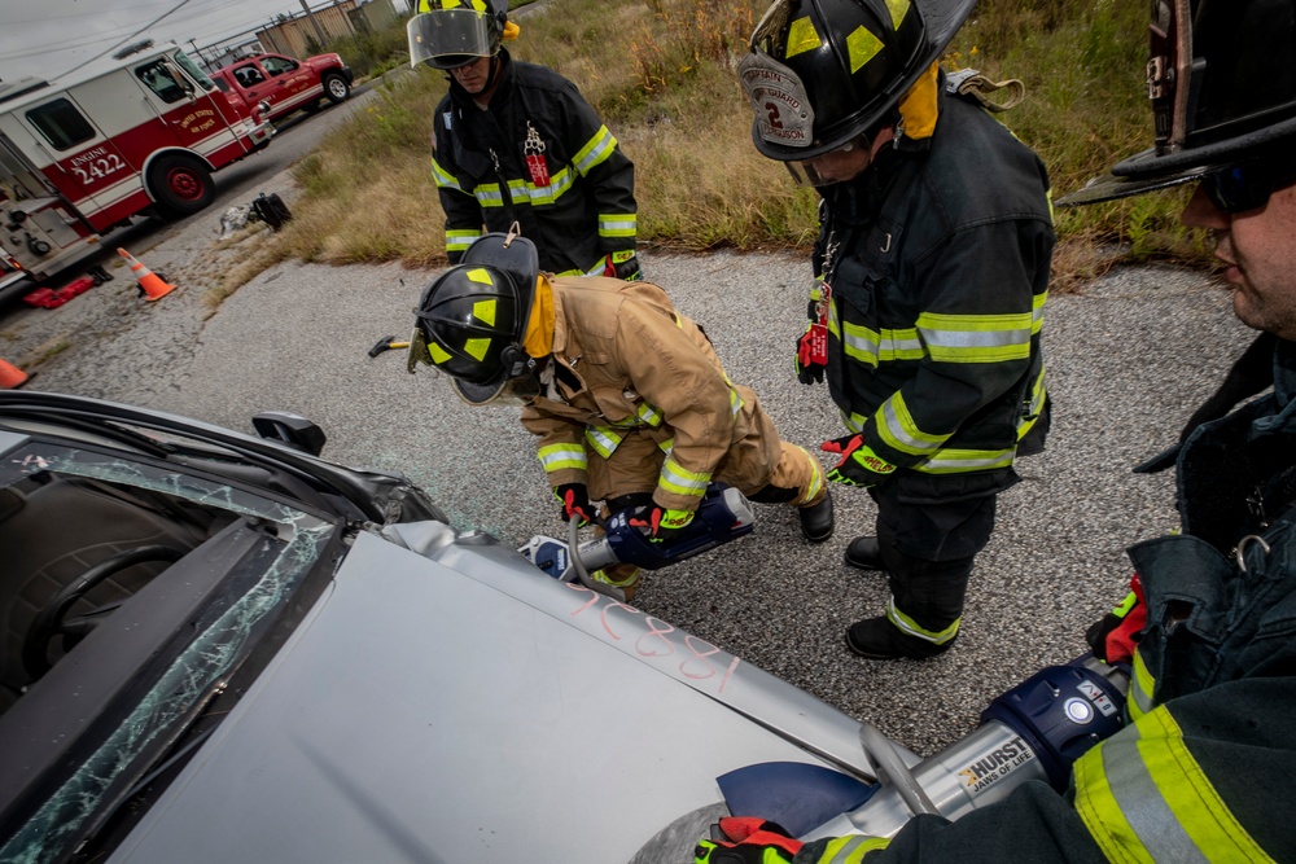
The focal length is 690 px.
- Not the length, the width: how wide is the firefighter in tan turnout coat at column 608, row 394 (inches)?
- roughly 21.2 in
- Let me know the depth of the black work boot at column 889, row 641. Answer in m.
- Roughly 1.789 m from the viewpoint.
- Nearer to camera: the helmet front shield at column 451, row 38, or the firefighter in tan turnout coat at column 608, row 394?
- The firefighter in tan turnout coat is closer to the camera.
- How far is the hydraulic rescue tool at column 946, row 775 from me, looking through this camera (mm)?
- Depth: 1149 mm.
